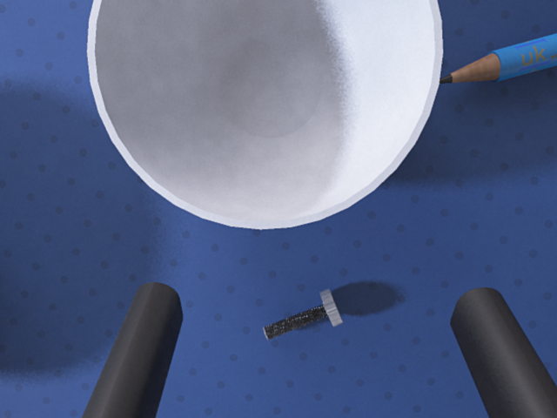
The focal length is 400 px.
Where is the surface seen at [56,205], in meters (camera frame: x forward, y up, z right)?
(0.226, 0.002, -0.126)

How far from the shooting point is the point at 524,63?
0.197 metres

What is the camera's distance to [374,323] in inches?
8.83

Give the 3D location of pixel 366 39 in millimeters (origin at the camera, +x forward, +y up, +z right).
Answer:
(194, 83, 43)

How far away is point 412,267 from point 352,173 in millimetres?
74

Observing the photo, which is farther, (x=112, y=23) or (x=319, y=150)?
(x=319, y=150)

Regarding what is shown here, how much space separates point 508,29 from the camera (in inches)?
8.28

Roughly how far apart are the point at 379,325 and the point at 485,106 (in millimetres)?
132

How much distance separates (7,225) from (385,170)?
211mm

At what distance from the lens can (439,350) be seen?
224mm

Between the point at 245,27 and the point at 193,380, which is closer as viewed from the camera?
the point at 245,27

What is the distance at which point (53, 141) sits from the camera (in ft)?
0.731

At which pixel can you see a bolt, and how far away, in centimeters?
(305, 317), 21.3 centimeters

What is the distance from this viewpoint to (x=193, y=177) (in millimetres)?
189

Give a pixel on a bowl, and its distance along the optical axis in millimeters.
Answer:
(265,99), 213 millimeters

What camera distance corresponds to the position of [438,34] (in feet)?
0.502

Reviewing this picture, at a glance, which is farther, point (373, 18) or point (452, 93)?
point (452, 93)

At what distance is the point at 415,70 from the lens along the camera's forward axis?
170 mm
